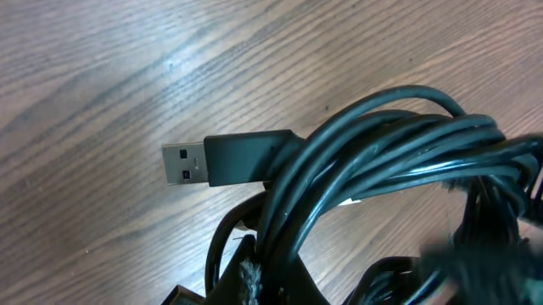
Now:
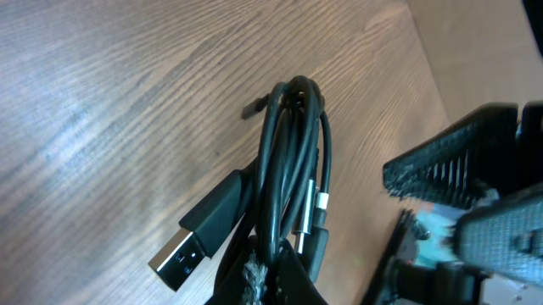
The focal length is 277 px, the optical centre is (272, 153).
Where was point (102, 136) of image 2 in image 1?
[221, 58]
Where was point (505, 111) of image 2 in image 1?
moved
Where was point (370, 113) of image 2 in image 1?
[512, 109]
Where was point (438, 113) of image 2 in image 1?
out of view
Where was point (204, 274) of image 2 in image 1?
hidden
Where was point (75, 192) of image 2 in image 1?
[186, 108]
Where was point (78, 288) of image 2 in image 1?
[170, 200]
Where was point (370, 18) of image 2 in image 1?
out of view
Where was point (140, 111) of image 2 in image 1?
[262, 40]
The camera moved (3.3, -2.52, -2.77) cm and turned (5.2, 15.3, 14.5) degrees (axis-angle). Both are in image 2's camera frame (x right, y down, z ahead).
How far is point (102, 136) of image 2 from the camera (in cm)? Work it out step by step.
Match in image 1: (221, 58)
Lens distortion: small
Without the rotation = (221, 58) rotated by (-5.2, -15.3, -14.5) degrees = (120, 104)
Shift in y = 104 - 136 = -32 px
Pixels from centre = 104 - 153 = -49 px
Depth = (focal length * move down - pixels from centre * move ahead) / shift = (277 * (-2.52) - (-49) * (-2.77)) / (-32) = (-698.04 - 135.73) / (-32) = -833.77 / (-32) = 26.1 cm
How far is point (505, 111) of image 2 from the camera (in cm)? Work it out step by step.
Match in image 1: it moved, so can't triangulate
Depth by eye: about 14.6 cm
